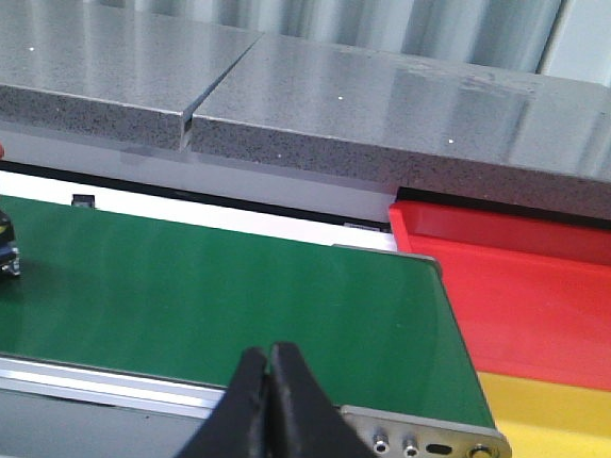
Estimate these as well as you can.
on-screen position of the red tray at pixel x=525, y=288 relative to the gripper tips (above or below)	above
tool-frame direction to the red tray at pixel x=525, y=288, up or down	down
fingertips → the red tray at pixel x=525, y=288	43.9 centimetres
